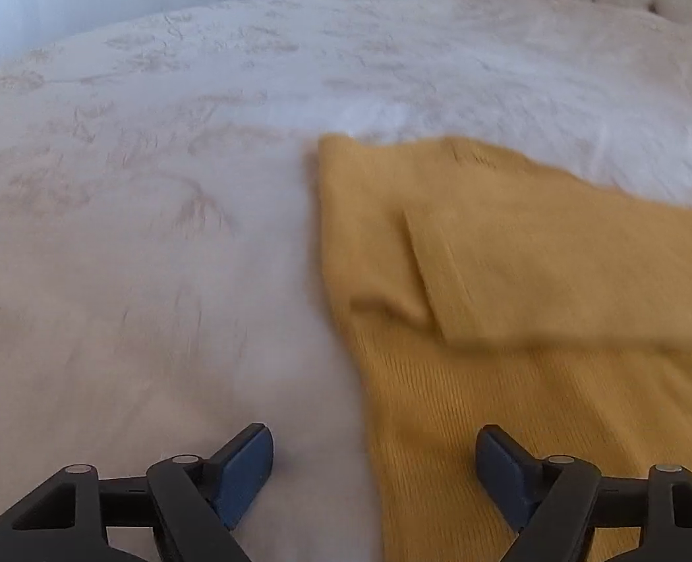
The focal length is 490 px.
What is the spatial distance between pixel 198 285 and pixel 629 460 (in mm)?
162

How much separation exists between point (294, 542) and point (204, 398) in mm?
52

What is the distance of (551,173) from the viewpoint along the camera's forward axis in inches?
11.03

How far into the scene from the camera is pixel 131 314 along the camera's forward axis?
0.545 feet

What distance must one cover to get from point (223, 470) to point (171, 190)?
182 millimetres

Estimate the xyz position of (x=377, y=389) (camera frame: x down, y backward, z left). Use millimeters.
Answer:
(32, -144, -9)

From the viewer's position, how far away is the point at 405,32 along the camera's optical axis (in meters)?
0.610

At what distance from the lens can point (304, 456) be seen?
12.6 cm

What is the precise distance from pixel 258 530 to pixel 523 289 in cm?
13.5

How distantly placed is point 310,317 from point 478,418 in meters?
0.067

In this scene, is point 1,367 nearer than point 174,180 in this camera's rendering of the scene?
Yes

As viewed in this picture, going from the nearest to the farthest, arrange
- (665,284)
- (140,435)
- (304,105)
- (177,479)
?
(177,479) < (140,435) < (665,284) < (304,105)

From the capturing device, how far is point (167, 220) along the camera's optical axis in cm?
22.0

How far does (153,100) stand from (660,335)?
0.377m

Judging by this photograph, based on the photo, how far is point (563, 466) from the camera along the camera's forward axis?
93 millimetres

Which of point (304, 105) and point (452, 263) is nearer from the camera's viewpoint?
point (452, 263)

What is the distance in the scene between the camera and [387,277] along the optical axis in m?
0.187

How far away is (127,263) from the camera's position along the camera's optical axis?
19.2cm

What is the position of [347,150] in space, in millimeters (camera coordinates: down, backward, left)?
(-71, -263, 0)

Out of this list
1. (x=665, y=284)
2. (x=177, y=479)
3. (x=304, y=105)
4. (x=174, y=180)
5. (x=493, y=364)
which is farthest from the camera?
(x=304, y=105)

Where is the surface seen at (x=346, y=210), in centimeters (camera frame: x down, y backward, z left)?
(-3.2, -22.2, 0.0)

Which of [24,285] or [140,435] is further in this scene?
[24,285]

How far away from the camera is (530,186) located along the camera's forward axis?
259 mm
